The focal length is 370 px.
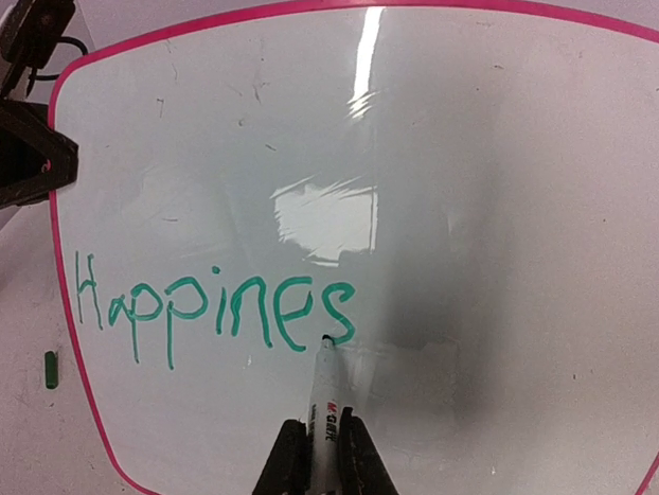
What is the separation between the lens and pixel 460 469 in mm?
147

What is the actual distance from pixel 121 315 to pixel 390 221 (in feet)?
0.467

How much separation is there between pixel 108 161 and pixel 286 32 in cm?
10.3

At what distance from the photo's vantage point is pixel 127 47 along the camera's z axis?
0.455ft

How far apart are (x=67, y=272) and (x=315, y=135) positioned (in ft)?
0.520

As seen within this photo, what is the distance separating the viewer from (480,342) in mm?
135

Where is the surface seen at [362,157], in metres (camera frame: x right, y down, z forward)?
(0.012, -0.033, 0.131)

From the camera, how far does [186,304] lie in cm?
15.7

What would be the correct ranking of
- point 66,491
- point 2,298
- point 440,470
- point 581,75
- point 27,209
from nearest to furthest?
point 581,75
point 440,470
point 66,491
point 2,298
point 27,209

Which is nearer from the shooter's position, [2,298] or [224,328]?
[224,328]

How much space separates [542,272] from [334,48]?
4.62 inches

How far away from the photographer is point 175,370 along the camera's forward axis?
166 millimetres

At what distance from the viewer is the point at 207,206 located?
5.75 inches

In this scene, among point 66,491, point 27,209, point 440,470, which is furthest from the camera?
point 27,209

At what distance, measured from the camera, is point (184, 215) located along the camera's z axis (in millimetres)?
149

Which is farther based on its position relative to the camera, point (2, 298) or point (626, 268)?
point (2, 298)

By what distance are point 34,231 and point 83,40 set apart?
0.429 m

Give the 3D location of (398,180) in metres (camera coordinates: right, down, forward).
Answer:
(0.025, -0.024, 0.130)

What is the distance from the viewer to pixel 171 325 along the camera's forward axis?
162 mm

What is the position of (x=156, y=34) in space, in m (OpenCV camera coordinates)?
(-0.079, -0.098, 0.135)

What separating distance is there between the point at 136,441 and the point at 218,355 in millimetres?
104

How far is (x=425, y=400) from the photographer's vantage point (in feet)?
0.473

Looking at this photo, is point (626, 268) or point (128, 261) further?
point (128, 261)
